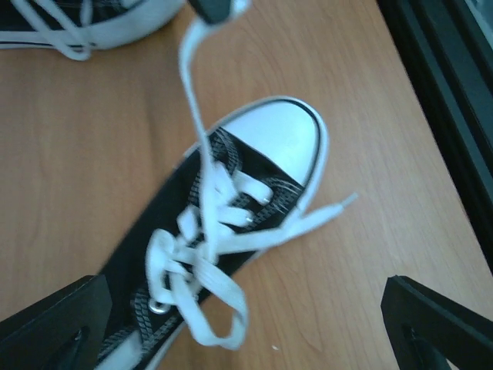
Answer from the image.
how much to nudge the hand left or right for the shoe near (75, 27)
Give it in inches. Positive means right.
-5.9

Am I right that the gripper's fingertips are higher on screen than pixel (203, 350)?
Yes.

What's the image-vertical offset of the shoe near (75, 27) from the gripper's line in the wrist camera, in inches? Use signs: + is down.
-3.5

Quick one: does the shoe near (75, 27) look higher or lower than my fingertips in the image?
Higher.

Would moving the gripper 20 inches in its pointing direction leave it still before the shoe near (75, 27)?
No.

